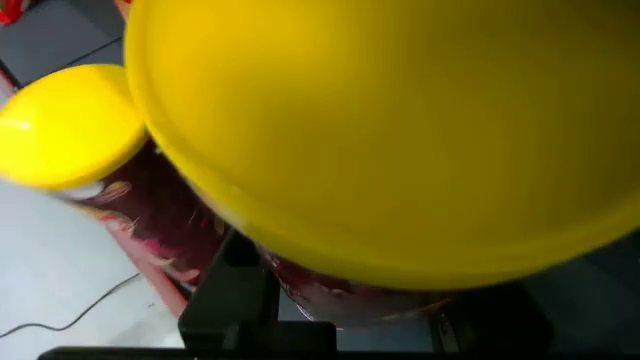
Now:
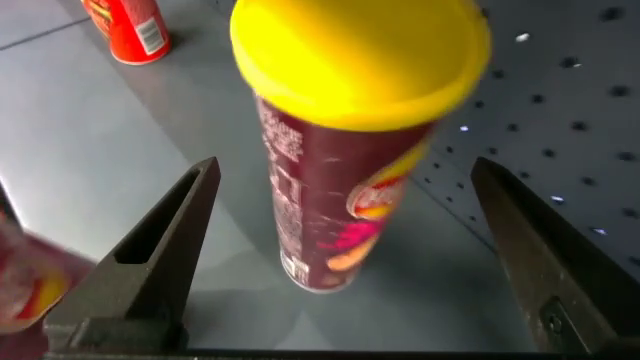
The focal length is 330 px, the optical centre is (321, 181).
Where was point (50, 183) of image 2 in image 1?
hidden
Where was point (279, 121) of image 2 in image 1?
moved
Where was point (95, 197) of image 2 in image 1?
hidden
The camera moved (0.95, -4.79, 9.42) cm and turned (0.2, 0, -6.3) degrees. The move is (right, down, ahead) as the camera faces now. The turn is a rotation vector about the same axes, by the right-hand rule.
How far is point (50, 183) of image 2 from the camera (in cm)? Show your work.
Same point in image 1: hidden, so can't triangulate
Depth by eye ≈ 28.6 cm
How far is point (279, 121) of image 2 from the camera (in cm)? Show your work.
Same point in image 1: it moved, so can't triangulate
Depth by eye ≈ 8.8 cm
